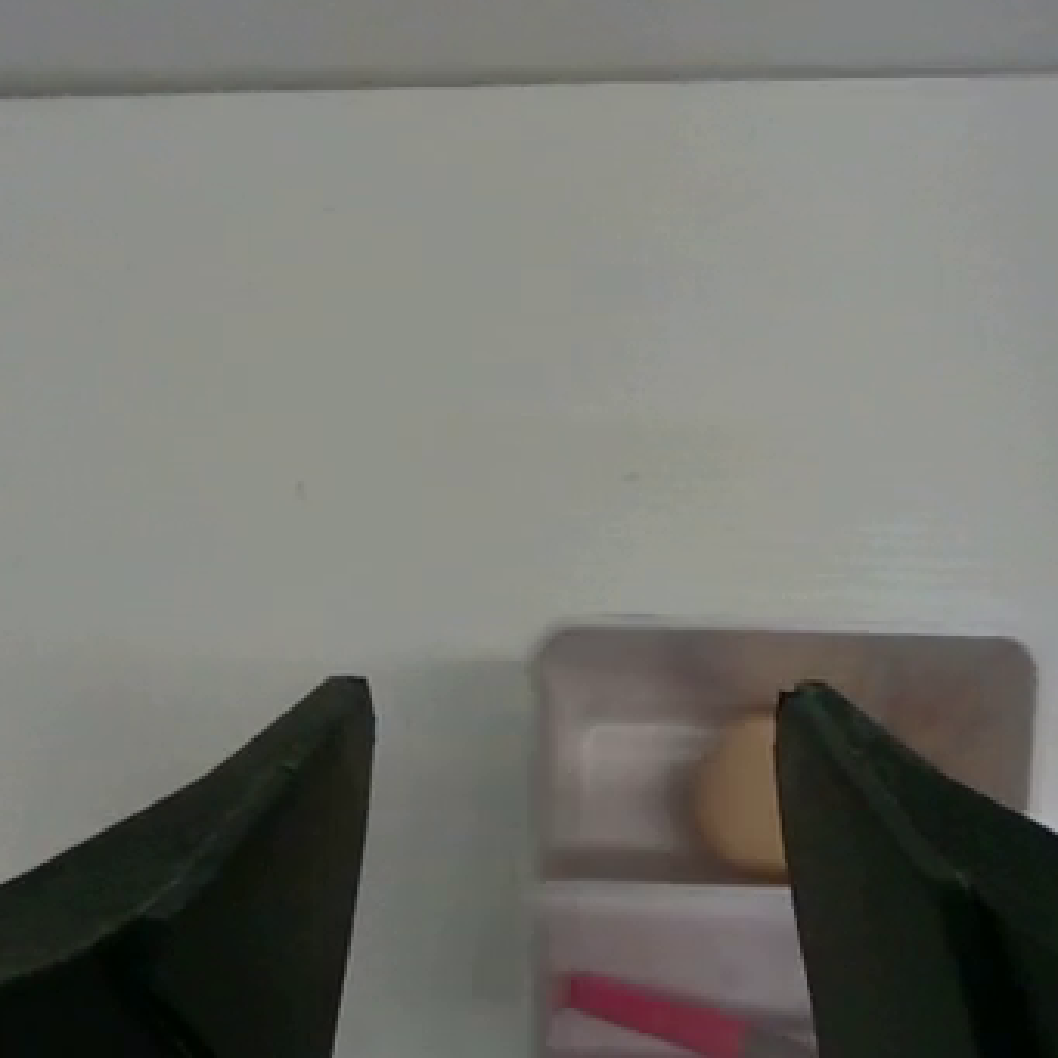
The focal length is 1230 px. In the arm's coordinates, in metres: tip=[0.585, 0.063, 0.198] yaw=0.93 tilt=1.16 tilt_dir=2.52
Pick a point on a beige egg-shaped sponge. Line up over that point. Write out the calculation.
Beige egg-shaped sponge: at (739, 829)
Where the gripper would land: (608, 819)
Offset right in the picture ≈ 0.036 m
Offset up in the picture ≈ -0.004 m
Picture right, in the arm's axes = (cos(yaw), sin(yaw)) = (cos(0.93), sin(0.93)) = (0.598, 0.802)
Picture up, in the arm's axes = (-sin(yaw), cos(yaw)) = (-0.802, 0.598)
Move = offset right · picture right + offset up · picture up = 0.036 · (0.598, 0.802) + (-0.004) · (-0.802, 0.598) = (0.025, 0.026) m
Target = tip + move = (0.585, 0.063) + (0.025, 0.026) = (0.610, 0.089) m
Length of the move = √(0.025² + 0.026²) = 0.036 m
Already lined up (within 0.02 m)? 0.036 ≥ 0.02, so no
